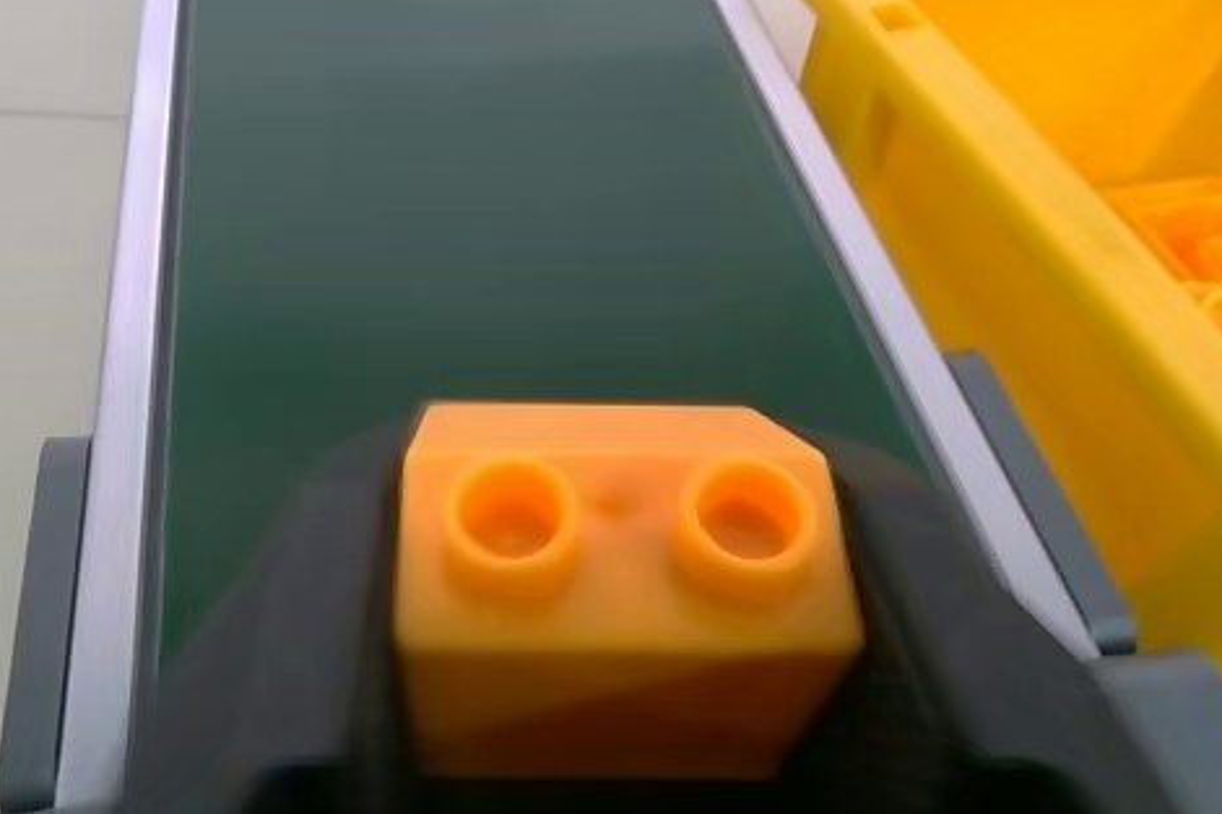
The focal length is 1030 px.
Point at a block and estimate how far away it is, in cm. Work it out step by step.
Position in the image: (627, 596)
Edge pixels: (396, 590), (851, 590)
Size in the image = 851 - 396 = 455 px
Actual size: about 3.0 cm
Distance from the camera = focal length * actual size / size in the image = 1030 * 3.0 / 455 = 6.8 cm
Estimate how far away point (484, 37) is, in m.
0.150
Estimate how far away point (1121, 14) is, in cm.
19.2
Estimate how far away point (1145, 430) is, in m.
0.113
